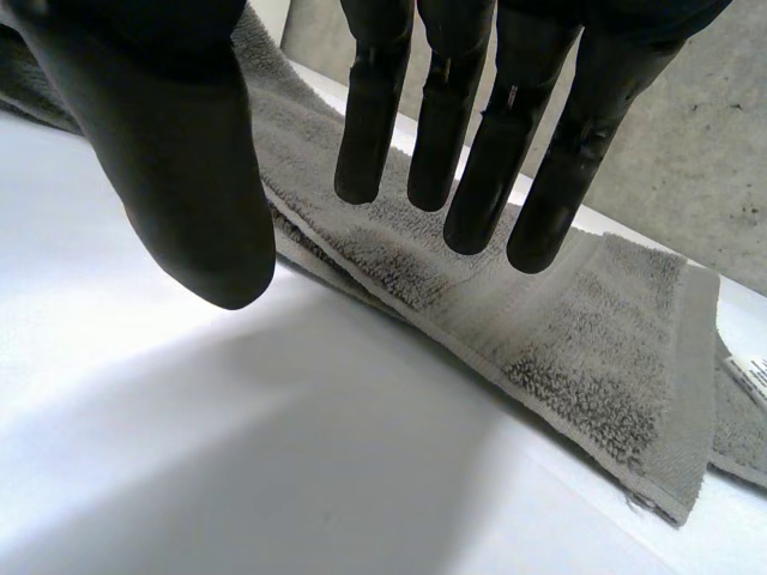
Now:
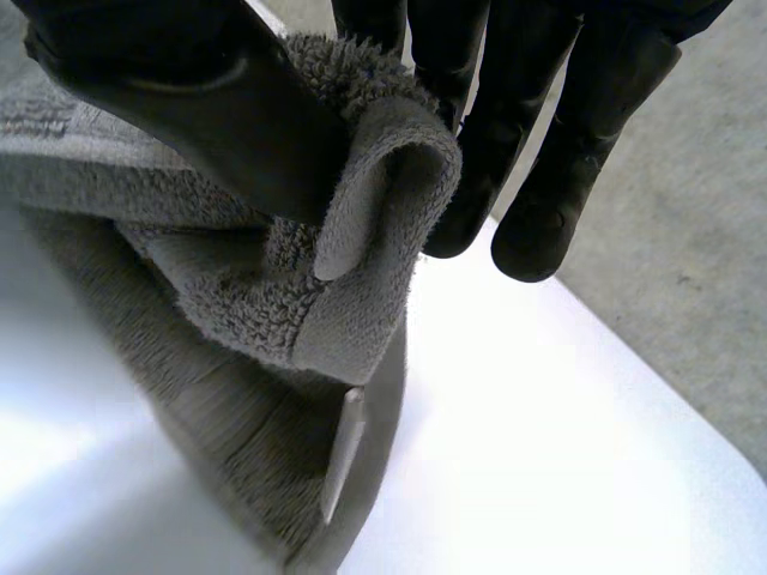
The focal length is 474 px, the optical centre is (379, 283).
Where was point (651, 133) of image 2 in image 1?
out of view
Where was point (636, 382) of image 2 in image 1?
out of view
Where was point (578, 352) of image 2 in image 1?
out of view
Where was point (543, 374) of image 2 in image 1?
out of view
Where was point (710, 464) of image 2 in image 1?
out of view
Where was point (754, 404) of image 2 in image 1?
out of view
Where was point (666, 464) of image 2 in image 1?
out of view
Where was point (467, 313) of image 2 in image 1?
out of view
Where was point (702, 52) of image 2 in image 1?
out of view
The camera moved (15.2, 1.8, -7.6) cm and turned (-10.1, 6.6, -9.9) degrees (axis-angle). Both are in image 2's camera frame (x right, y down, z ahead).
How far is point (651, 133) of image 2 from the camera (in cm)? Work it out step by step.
Same point in image 1: out of view, so can't triangulate
Depth: about 55.3 cm
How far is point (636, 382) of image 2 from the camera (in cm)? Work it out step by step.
Same point in image 1: out of view, so can't triangulate
Depth: about 53.9 cm
